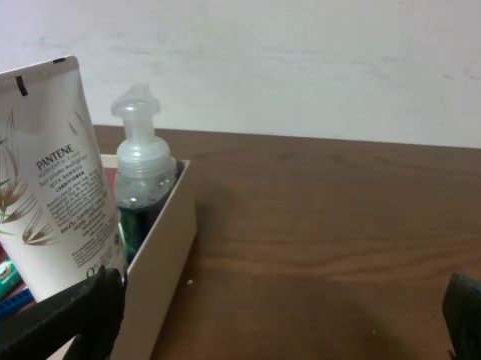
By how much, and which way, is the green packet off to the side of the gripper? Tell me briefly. Maybe 24.6 cm left.
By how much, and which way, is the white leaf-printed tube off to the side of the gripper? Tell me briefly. Maybe 11.3 cm left.
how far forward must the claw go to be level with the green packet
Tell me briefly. Around 14.5 cm forward.
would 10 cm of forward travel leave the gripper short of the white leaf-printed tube Nope
